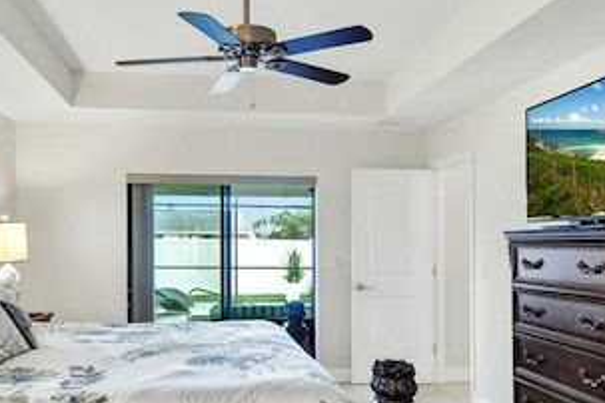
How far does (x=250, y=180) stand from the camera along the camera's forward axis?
5.39 metres

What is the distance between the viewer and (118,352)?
2554 millimetres

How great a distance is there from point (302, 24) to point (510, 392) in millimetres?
2808

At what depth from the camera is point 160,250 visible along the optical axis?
17.3 feet

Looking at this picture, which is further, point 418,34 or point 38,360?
point 418,34

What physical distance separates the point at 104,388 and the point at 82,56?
9.70 ft

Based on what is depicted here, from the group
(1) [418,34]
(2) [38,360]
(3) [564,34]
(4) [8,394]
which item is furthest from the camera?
(1) [418,34]

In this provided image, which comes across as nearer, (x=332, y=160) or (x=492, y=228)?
(x=492, y=228)

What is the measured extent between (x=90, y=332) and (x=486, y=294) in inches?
115

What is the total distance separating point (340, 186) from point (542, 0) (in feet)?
9.42

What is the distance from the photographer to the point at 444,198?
583cm

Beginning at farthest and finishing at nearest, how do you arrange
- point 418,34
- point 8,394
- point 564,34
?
point 418,34
point 564,34
point 8,394

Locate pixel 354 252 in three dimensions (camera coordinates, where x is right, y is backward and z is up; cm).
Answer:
(44, -534, -47)

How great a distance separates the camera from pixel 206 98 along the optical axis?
4.76m

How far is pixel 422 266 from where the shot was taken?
213 inches

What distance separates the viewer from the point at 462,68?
148 inches

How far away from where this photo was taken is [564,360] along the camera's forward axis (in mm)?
2848

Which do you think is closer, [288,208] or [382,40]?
[382,40]

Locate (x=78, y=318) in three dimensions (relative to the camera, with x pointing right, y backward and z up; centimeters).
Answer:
(-197, -495, -103)

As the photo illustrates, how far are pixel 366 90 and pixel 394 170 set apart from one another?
0.82 m

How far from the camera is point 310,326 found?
5505mm

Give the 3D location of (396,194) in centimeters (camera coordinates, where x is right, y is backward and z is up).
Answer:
(81, -544, 4)

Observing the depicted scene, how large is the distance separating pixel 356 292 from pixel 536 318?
2343 millimetres
